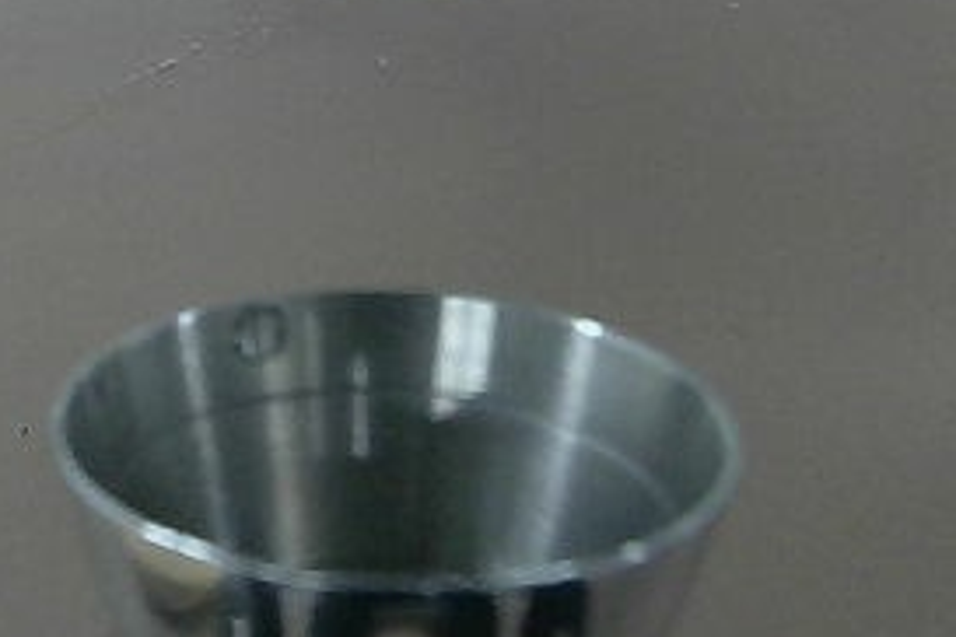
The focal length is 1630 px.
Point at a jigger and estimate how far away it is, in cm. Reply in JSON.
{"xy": [400, 523], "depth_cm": 14.2}
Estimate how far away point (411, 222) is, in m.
0.460
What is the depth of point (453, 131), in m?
0.492
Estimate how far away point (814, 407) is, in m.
0.381
